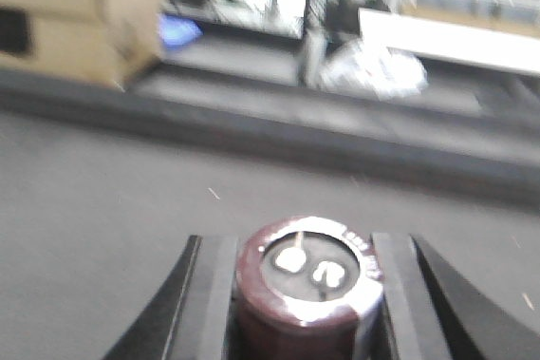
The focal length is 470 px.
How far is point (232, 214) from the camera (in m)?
0.606
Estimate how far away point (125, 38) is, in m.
0.795
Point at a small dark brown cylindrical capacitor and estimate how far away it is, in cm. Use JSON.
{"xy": [308, 275], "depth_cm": 9.5}
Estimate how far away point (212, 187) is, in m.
0.653
